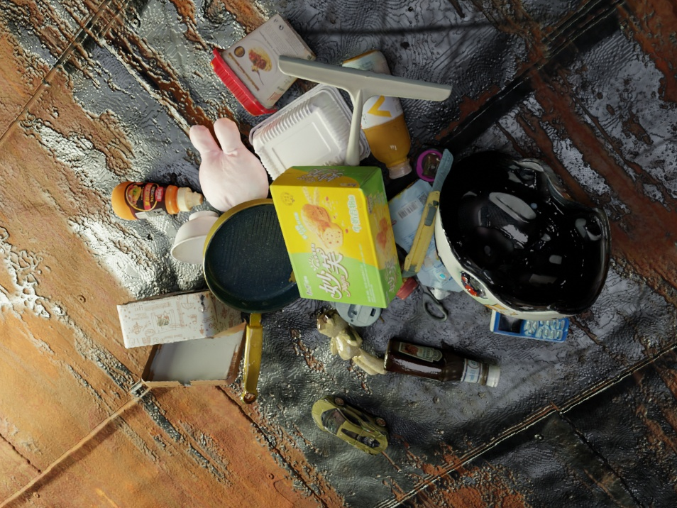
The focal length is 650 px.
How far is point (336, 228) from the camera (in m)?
0.953
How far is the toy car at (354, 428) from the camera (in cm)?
121.8
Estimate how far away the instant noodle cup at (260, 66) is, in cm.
96.9
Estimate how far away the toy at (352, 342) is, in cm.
114.4
